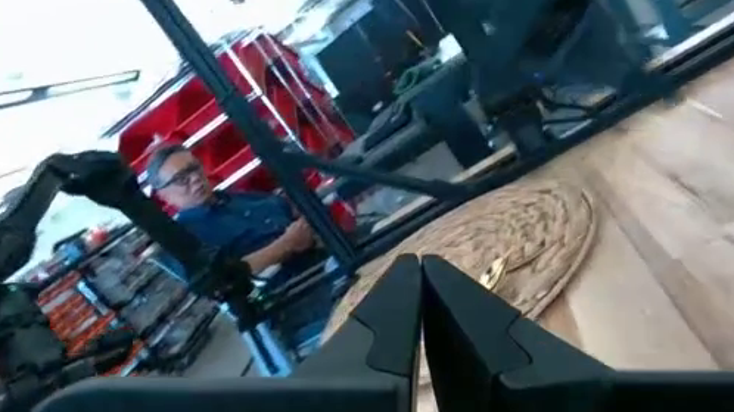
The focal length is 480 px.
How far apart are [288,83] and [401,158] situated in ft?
7.189

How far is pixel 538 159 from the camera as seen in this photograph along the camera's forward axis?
68.7 centimetres

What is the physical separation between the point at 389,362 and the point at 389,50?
146.37 inches

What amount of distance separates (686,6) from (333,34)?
7.401ft

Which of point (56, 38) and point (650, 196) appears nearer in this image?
point (650, 196)

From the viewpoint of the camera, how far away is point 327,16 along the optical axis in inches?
138.40

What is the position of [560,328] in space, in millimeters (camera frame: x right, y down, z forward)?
(157, 99, 384)

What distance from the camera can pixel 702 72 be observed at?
0.607 meters

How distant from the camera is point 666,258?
0.371 m

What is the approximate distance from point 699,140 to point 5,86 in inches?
163.39

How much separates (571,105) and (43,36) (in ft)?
12.428

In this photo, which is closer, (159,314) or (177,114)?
(177,114)

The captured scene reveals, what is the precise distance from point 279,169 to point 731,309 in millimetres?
616

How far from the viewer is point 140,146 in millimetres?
2914

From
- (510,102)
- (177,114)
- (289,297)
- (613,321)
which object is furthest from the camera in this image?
(177,114)

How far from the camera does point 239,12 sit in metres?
3.444

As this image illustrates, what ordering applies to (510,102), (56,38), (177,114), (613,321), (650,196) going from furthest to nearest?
(56,38) > (177,114) > (510,102) > (650,196) > (613,321)

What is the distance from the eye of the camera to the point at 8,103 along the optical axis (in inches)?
124.97

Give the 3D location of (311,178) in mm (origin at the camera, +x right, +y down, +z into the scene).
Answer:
(-92, -46, 801)

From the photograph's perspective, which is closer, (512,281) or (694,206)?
(694,206)

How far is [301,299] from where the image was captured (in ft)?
2.810

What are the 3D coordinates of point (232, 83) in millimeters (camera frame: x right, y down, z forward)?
(-209, -191, 741)

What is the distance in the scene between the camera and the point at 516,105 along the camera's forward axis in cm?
69.7
